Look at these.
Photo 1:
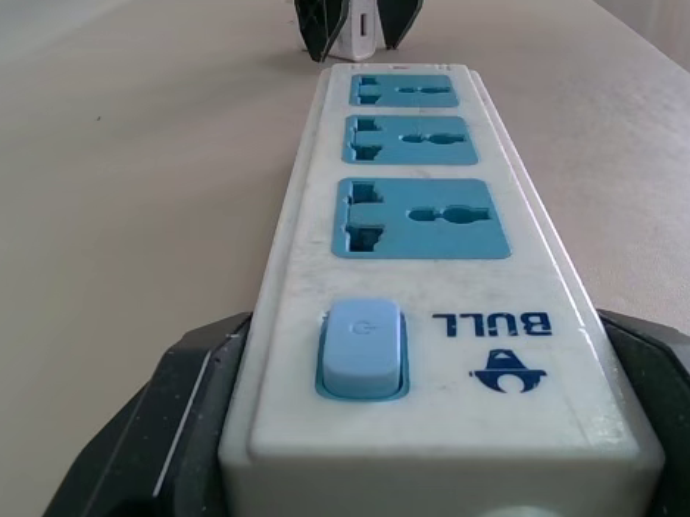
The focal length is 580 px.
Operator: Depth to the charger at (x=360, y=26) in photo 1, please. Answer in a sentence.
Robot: The charger at (x=360, y=26) in photo 1 has a depth from the camera of 12.5 in.
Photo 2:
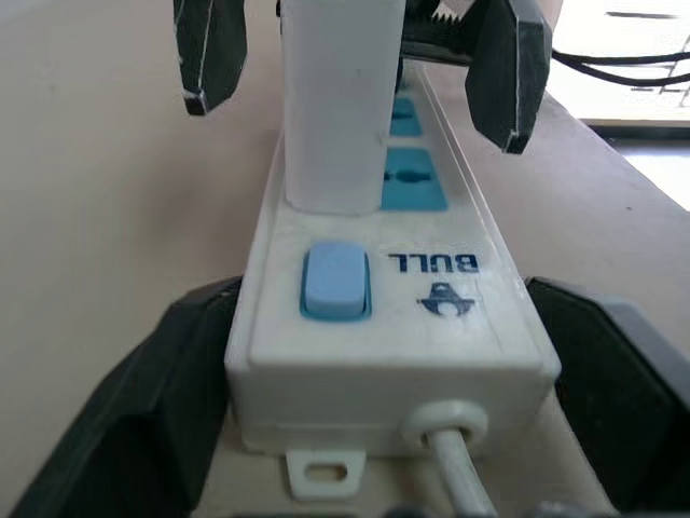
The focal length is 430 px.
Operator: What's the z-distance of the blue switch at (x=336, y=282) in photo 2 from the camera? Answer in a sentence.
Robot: From where the picture was taken, the blue switch at (x=336, y=282) in photo 2 is about 3.2 in away.
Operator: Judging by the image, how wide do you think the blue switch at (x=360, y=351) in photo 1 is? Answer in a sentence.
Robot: The real-world width of the blue switch at (x=360, y=351) in photo 1 is close to 0.5 in.
